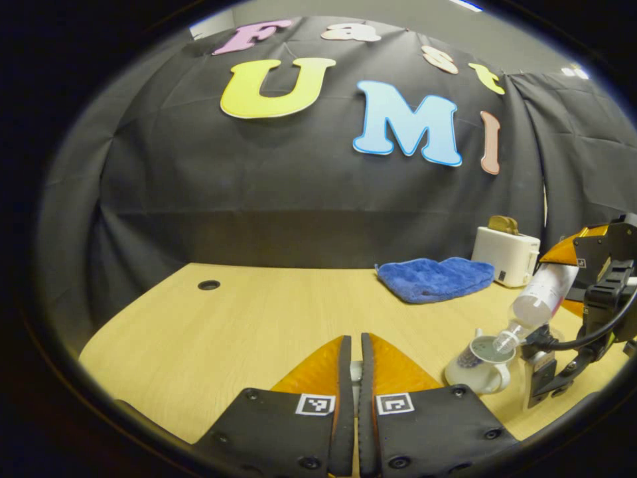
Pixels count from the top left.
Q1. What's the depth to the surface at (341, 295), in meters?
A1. 0.470m

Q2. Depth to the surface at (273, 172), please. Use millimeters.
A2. 557mm

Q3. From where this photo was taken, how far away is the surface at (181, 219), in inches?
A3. 22.3in

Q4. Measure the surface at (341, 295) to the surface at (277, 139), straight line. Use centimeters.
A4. 50.3cm

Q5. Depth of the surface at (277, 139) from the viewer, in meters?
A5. 0.535m

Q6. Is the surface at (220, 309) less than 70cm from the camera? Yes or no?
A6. yes

